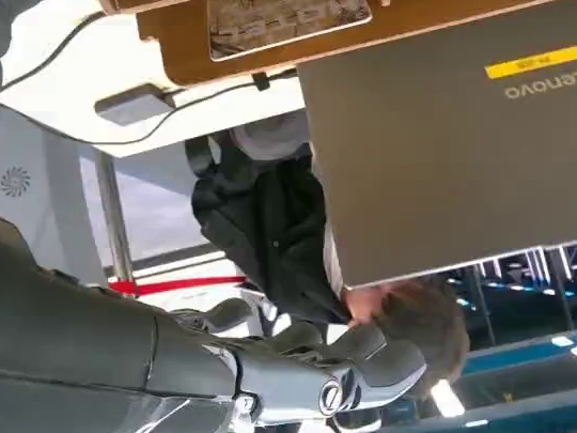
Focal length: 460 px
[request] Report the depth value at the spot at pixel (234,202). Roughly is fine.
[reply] Around 88 cm
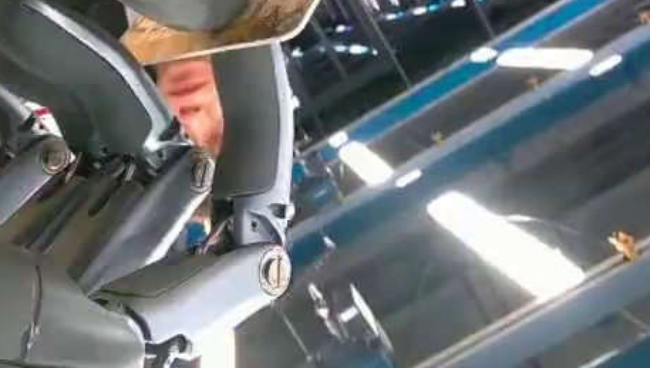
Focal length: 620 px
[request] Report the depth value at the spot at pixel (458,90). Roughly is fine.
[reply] Around 575 cm
